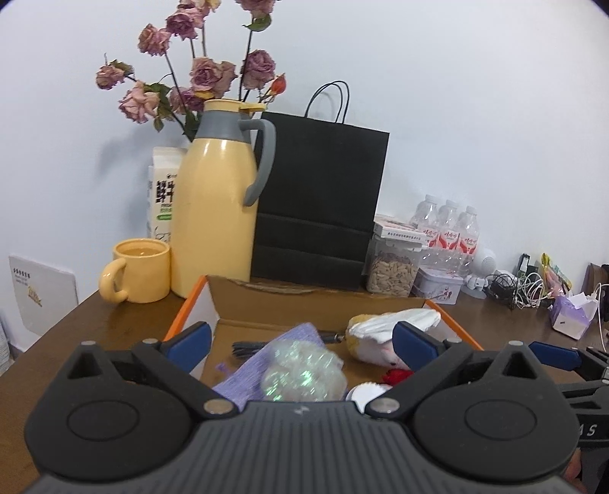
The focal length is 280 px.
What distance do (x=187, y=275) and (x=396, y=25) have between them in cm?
74.5

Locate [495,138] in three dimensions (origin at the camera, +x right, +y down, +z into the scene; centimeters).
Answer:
(52.7, -31.8, 60.2)

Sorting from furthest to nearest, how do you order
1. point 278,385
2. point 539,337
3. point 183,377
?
point 539,337 > point 278,385 > point 183,377

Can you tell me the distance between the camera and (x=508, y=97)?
0.563 meters

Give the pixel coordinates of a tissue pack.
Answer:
(573, 315)

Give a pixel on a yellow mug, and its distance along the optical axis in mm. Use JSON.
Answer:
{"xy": [137, 270], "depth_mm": 364}

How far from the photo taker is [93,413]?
0.045 m

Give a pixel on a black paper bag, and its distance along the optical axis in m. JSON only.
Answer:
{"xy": [320, 205], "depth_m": 0.541}

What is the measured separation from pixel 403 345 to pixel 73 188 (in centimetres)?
89.2

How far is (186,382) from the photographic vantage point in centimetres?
6.8

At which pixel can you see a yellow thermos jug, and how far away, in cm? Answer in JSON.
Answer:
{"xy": [213, 213], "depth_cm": 39.1}

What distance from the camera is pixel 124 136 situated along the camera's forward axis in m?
0.581

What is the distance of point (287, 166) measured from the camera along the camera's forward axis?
52.5cm

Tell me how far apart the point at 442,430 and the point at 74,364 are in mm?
105

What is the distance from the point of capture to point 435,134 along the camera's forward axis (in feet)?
1.982

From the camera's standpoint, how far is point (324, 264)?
56.6 centimetres

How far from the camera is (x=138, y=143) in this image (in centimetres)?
59.0

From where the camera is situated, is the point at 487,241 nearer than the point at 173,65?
No

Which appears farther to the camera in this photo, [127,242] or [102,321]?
[127,242]

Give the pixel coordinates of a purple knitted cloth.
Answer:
(267, 353)

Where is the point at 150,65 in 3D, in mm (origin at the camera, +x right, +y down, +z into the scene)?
(-387, -479, 529)

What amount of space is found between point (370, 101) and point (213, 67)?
375 mm

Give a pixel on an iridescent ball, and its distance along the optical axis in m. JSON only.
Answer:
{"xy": [305, 376], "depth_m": 0.172}
